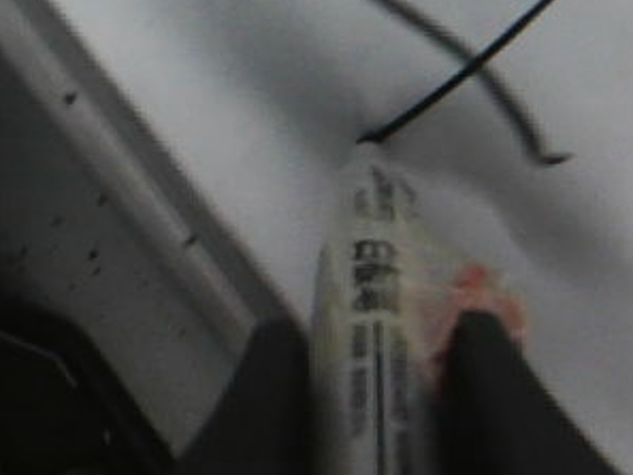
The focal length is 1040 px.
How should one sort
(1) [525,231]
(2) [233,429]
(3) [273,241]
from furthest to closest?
(3) [273,241] > (1) [525,231] > (2) [233,429]

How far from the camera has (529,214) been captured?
18.4 cm

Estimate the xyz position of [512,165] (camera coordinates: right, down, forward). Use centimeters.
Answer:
(3.5, -1.3, 18.3)

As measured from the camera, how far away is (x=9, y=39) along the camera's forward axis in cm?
23.4

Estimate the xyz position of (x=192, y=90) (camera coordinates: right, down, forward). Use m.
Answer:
(-0.026, -0.030, 0.216)

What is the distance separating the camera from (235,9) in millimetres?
203

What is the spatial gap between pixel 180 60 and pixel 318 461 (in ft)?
0.428

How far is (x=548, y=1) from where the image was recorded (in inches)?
6.63

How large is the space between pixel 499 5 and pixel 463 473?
100 millimetres

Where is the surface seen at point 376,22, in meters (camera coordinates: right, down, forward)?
(0.011, -0.039, 0.187)

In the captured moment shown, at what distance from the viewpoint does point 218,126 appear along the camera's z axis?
0.706 feet

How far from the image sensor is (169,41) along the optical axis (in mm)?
215

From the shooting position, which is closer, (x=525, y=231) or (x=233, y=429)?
(x=233, y=429)

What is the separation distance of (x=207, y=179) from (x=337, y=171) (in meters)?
0.033

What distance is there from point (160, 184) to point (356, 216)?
0.106m

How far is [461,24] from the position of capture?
0.178 meters

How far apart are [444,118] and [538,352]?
0.046m

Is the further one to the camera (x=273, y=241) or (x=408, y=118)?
(x=273, y=241)

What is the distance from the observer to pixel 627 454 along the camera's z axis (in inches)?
7.50

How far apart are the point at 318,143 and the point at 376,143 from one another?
0.51 inches

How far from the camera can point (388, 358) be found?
0.107 metres

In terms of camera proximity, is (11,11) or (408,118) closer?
(408,118)

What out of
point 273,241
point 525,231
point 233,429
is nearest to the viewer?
point 233,429
